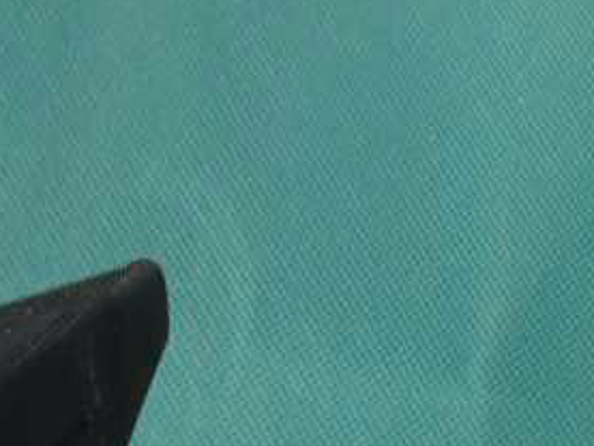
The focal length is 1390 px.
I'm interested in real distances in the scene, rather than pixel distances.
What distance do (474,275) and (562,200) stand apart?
0.080 ft

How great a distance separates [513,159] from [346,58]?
3.9 cm

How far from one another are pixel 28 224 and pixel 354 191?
0.204 ft

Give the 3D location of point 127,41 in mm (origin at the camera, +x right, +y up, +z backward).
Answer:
(-33, 35, -274)

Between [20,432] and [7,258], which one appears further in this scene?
[7,258]

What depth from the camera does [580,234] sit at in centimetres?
27.6

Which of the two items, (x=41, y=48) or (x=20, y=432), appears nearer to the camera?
(x=20, y=432)

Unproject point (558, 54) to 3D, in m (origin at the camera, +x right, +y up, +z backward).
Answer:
(0.054, 0.035, -0.285)

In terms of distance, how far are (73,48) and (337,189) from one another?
0.06m

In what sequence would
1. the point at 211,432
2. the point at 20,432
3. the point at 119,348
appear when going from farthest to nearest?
the point at 211,432
the point at 119,348
the point at 20,432

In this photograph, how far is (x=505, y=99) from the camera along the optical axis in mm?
281

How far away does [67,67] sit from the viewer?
27.2cm

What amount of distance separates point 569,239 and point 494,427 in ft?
0.14

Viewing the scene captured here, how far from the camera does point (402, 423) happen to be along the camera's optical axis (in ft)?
0.86

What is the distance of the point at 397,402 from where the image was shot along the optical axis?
26.4 centimetres

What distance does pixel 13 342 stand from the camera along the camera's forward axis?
0.12 meters

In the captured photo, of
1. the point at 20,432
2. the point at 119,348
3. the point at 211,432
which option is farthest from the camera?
the point at 211,432

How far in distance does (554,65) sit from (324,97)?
1.90 inches

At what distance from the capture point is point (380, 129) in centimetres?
27.6

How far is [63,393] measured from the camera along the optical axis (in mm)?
125

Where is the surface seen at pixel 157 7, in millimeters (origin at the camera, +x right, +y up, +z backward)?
(-27, 42, -277)

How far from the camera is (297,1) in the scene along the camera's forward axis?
28.0 cm
